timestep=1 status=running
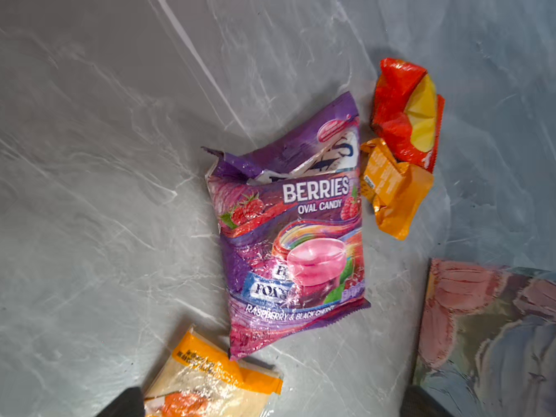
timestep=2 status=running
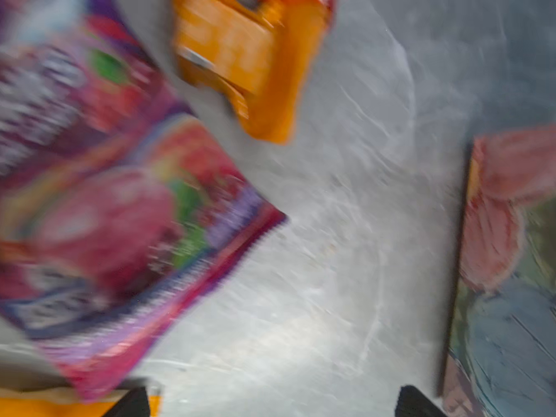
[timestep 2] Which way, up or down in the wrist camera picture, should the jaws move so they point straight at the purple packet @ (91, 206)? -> up
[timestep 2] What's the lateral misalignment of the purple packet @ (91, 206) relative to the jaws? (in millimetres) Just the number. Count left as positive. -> +70
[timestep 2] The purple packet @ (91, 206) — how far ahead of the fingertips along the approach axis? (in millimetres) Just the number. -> 44
